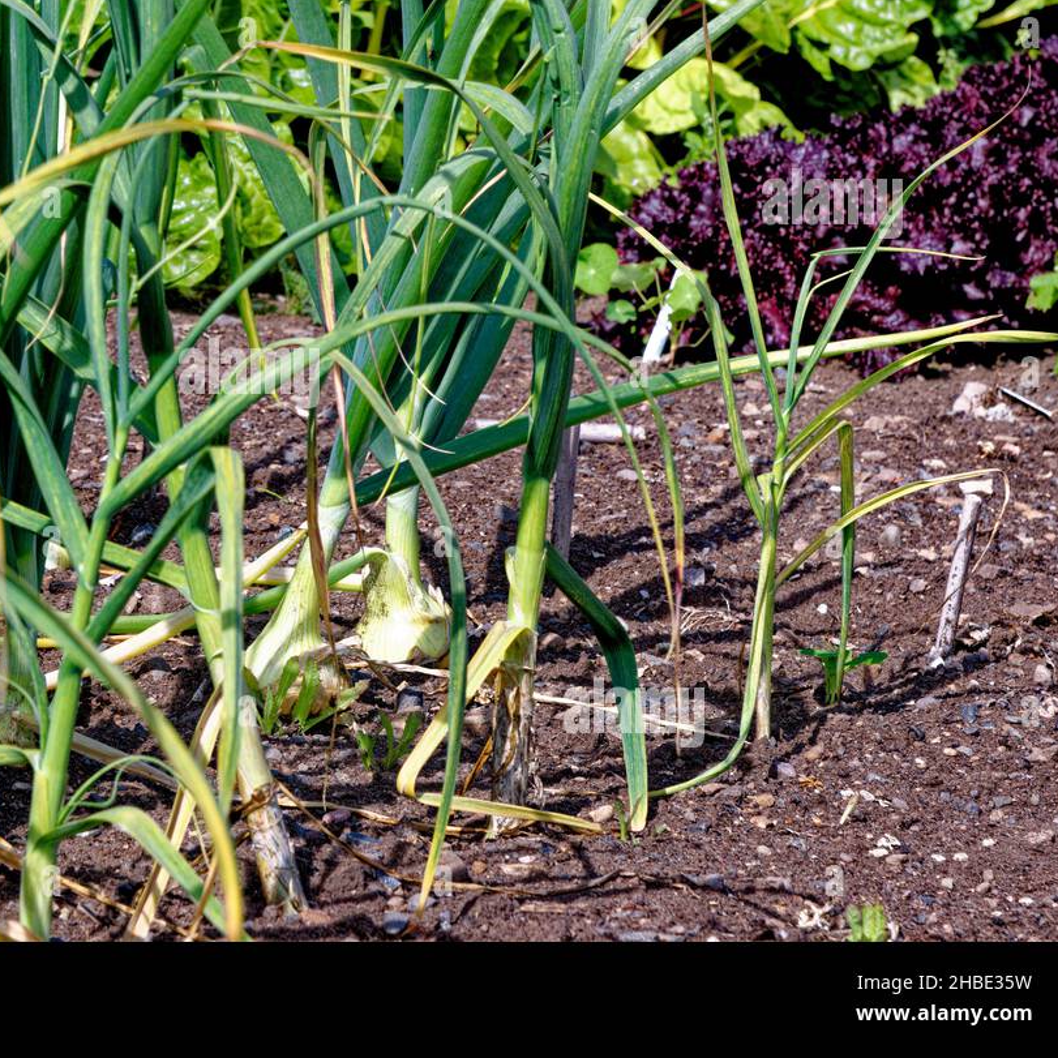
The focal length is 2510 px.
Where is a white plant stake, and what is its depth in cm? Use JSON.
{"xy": [959, 568], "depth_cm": 155.0}
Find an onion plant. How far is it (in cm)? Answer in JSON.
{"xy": [810, 440], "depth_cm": 139.3}
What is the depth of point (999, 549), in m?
1.771
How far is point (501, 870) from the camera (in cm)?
133.4
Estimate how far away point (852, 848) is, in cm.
137.8
